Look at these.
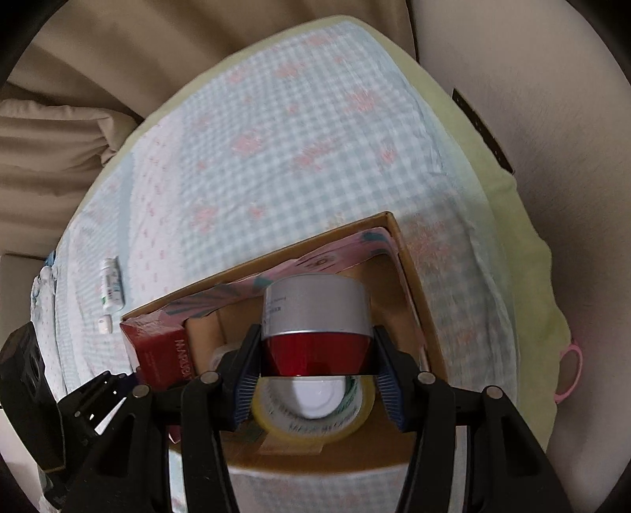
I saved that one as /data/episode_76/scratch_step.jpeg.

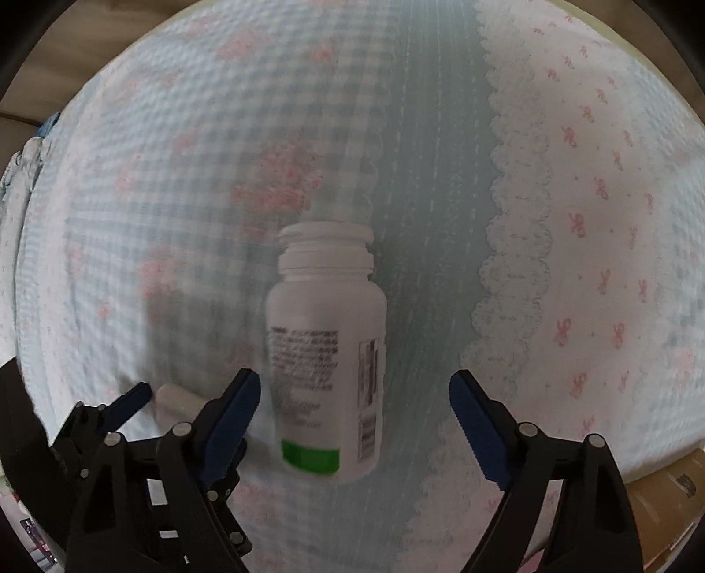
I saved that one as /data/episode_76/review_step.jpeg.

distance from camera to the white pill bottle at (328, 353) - 85 mm
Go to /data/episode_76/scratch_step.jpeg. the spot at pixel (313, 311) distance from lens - 95 mm
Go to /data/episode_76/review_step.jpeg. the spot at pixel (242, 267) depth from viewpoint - 129 mm
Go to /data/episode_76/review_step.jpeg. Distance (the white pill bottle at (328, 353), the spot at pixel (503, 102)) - 156 mm
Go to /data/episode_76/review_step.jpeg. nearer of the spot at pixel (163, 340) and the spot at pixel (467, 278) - the spot at pixel (467, 278)
